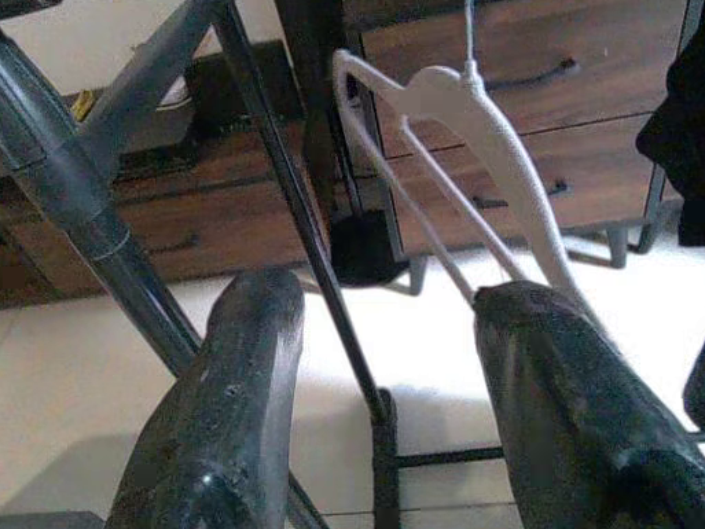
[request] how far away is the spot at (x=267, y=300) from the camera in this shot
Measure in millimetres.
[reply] Approx. 79 millimetres
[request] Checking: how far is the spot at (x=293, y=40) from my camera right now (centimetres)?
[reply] Approx. 85.2 centimetres
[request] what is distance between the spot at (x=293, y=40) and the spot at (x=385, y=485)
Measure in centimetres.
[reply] Approx. 68.1 centimetres
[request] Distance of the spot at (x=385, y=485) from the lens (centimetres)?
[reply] Approx. 82.7 centimetres
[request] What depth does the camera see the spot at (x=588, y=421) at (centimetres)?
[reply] Approx. 6.4 centimetres
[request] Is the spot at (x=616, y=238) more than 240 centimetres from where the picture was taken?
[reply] No
